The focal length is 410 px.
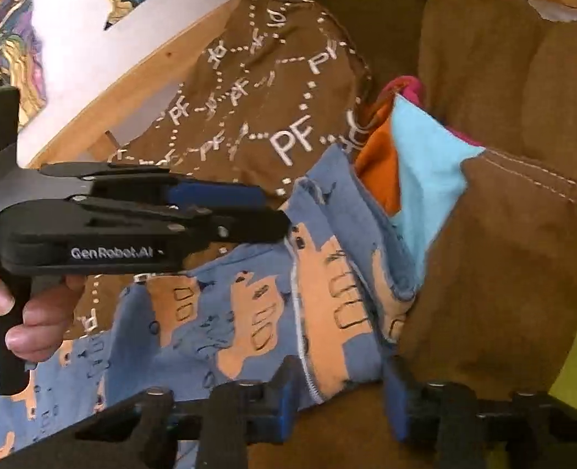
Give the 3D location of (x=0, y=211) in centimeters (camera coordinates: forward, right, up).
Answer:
(14.5, -12.6, 1.3)

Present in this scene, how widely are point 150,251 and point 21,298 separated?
0.316 feet

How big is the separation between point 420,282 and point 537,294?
0.187 feet

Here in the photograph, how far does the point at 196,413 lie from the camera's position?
0.08 meters

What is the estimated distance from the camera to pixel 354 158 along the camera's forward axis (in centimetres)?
23.4

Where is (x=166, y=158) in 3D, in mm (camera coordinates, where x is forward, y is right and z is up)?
(511, -159, 99)

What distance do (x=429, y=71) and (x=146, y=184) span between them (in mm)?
166

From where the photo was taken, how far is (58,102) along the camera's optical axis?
61.9 centimetres

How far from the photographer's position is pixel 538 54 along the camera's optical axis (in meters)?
0.14

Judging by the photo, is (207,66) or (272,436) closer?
(272,436)

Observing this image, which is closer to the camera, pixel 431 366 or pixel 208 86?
pixel 431 366

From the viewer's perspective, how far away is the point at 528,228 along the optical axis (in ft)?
0.33

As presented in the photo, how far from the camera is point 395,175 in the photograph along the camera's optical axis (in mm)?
195

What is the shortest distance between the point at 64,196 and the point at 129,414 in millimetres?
134

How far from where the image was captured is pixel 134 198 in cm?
22.3

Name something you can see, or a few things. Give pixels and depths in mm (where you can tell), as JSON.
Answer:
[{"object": "brown patchwork cushion", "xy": [528, 273], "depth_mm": 99}, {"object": "blue pants", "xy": [237, 328]}]

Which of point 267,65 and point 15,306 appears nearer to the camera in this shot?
point 15,306

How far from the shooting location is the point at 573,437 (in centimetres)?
6.0
